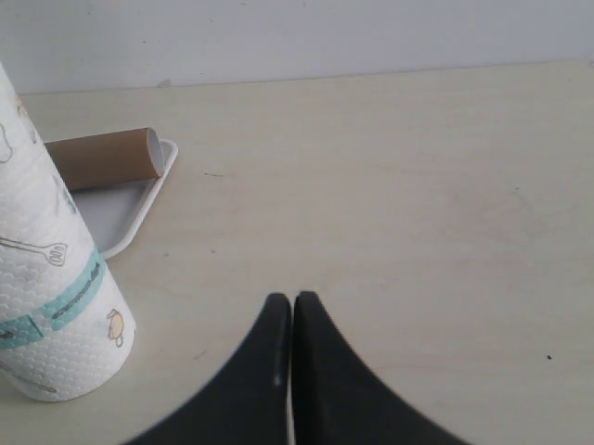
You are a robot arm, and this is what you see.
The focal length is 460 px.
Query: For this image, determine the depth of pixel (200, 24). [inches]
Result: Roughly 24.2 inches.
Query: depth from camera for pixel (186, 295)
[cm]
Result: Roughly 33.9 centimetres from the viewpoint.
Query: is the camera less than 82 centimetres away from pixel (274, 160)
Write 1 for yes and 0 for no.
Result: 1
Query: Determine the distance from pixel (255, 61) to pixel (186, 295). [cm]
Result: approx 40.2 centimetres
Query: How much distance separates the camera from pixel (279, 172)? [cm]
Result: Roughly 45.9 centimetres.
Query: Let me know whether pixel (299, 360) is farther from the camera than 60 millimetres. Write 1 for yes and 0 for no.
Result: 1
